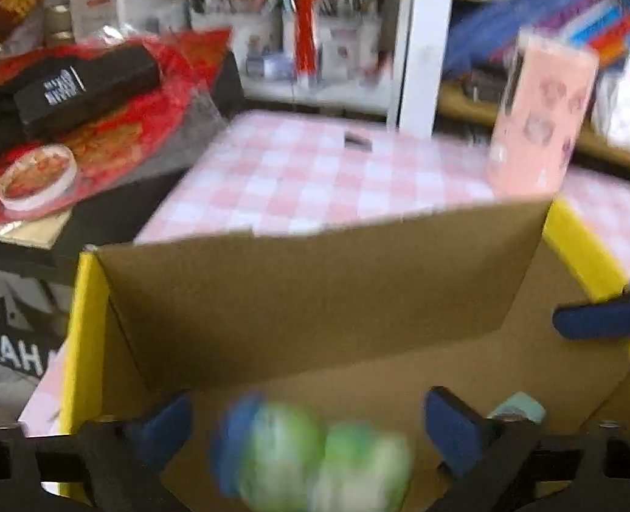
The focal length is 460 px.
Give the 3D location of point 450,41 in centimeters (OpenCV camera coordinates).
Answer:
(16.6, -26.7, 49.9)

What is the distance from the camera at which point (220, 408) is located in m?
0.249

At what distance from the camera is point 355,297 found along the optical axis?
0.230 m

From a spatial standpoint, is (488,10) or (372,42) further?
(372,42)

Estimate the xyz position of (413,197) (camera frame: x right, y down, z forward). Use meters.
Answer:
(0.091, -0.054, 0.413)

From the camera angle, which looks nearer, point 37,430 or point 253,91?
point 37,430

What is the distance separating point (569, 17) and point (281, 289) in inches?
20.25

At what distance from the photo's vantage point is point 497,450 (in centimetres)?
8.1

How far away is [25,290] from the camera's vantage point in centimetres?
99.5

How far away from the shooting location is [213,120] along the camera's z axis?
16.72 inches

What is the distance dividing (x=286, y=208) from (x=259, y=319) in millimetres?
185

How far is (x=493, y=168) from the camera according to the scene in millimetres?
427

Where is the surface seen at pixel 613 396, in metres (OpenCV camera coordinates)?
(0.147, 0.067, 0.181)

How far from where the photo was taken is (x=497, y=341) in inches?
11.15

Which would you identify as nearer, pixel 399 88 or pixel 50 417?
pixel 50 417

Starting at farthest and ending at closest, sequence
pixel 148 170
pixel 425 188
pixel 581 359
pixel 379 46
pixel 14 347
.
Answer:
pixel 14 347
pixel 379 46
pixel 425 188
pixel 148 170
pixel 581 359

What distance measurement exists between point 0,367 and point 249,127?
35.61 inches

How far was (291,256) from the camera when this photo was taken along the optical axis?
0.203 metres

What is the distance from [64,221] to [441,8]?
422 millimetres

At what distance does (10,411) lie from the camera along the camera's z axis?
2.724ft

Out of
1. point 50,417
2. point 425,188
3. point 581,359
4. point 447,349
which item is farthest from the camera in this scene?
point 425,188

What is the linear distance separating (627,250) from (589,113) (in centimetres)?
21.4

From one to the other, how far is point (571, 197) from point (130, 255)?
0.447 m
